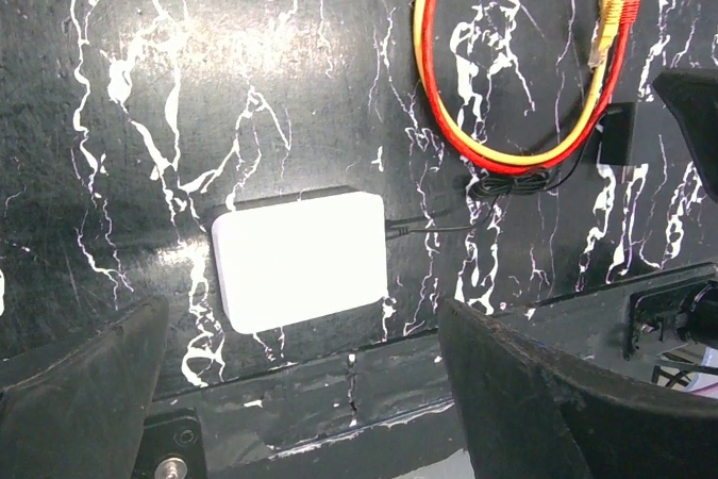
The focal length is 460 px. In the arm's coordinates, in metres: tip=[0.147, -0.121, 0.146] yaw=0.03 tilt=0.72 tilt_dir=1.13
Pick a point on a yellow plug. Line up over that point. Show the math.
Yellow plug: at (603, 42)
Spot straight below the gripper: (225, 237)
Offset right in the picture ≈ 0.282 m
Offset up in the picture ≈ 0.124 m
Picture right, in the arm's axes = (cos(yaw), sin(yaw)) = (cos(0.03), sin(0.03)) = (1.000, 0.030)
Picture up, in the arm's axes = (-sin(yaw), cos(yaw)) = (-0.030, 1.000)
Move = offset right × picture right + offset up × picture up = 0.282 × (1.000, 0.030) + 0.124 × (-0.030, 1.000) = (0.278, 0.132) m
New position = tip + move = (0.147, -0.121) + (0.278, 0.132) = (0.425, 0.011) m
Length of the move = √(0.278² + 0.132²) = 0.308 m
Lined up to begin with (within 0.02 m)? 0.308 ≥ 0.02, so no
